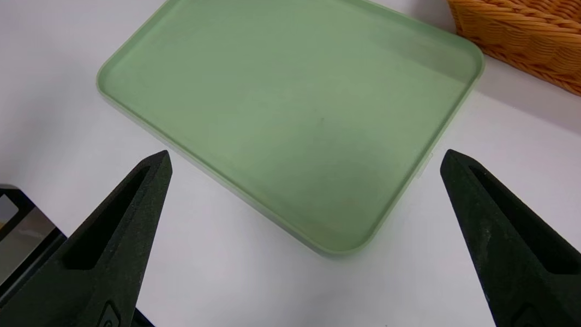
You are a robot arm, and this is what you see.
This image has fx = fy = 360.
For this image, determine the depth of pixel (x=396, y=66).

392 millimetres

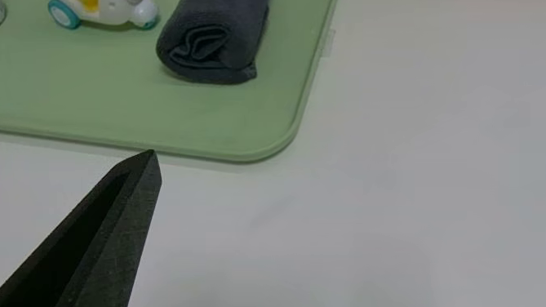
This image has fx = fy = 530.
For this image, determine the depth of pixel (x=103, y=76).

399 millimetres

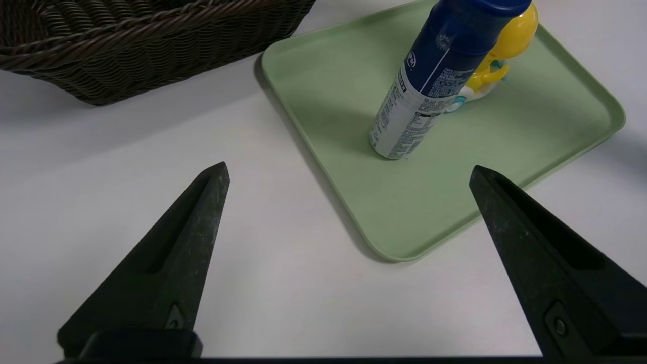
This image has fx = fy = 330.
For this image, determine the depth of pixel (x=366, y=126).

342 millimetres

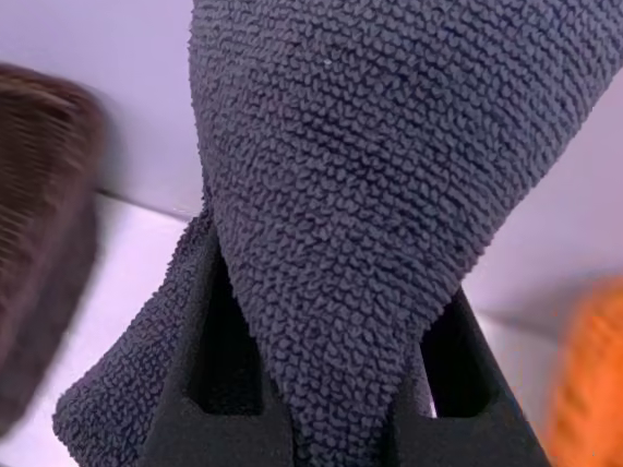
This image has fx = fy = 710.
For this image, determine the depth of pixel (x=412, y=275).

79 millimetres

